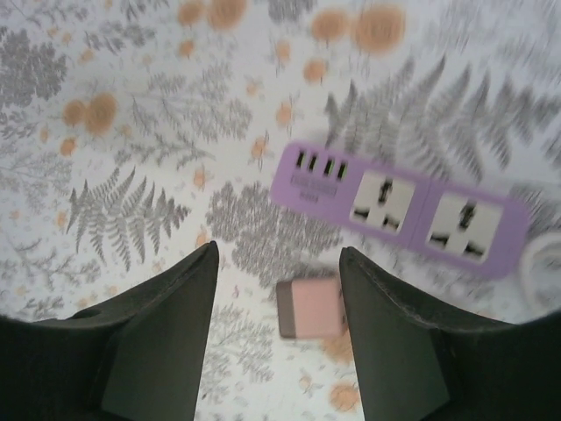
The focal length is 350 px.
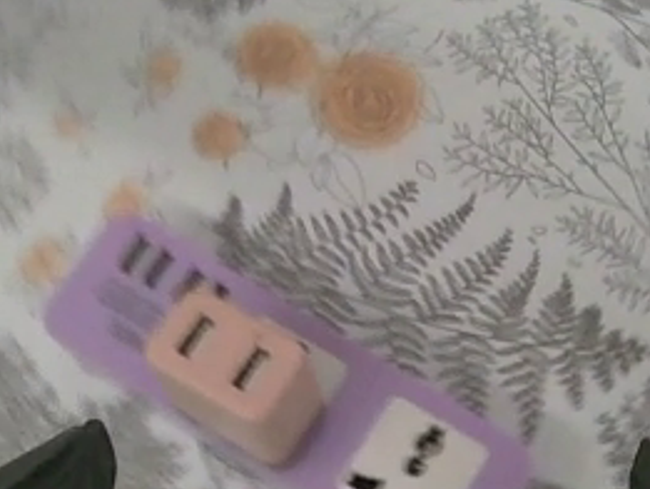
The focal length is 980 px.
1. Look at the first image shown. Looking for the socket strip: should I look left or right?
right
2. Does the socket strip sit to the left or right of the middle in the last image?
left
